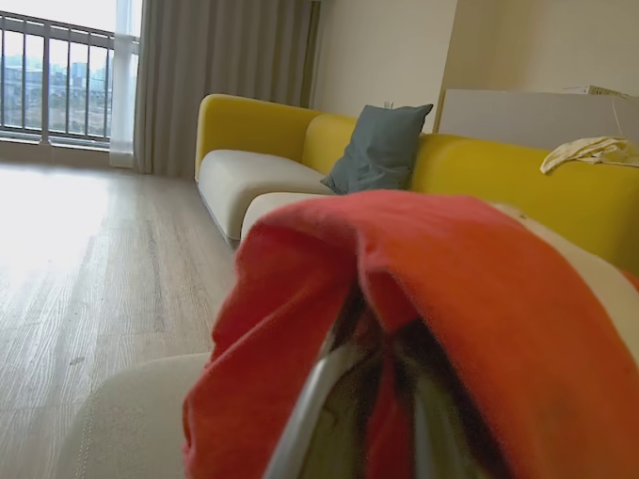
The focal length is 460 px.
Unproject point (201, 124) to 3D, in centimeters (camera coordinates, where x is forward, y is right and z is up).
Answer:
(285.1, -68.7, 68.0)

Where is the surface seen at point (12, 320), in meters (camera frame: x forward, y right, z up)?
(1.361, -0.799, -0.210)

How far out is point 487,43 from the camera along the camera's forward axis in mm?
2133

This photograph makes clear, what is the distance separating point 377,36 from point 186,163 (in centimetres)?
170.7

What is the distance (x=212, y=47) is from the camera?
135.91 inches

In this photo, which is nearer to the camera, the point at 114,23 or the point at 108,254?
the point at 108,254

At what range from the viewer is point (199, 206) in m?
2.734

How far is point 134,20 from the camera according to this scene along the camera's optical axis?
333.4 cm

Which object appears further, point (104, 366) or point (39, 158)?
point (39, 158)

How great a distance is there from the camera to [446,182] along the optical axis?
5.005 ft

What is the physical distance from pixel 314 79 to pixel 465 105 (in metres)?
2.081

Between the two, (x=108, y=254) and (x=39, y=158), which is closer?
(x=108, y=254)

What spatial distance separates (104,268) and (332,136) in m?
1.235

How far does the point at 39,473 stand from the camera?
883 millimetres

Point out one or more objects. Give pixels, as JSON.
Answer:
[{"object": "cloth", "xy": [462, 314]}]

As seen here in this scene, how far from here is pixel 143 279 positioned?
5.602 ft

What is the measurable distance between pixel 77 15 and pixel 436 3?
2.460 meters

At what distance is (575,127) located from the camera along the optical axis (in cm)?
135.6
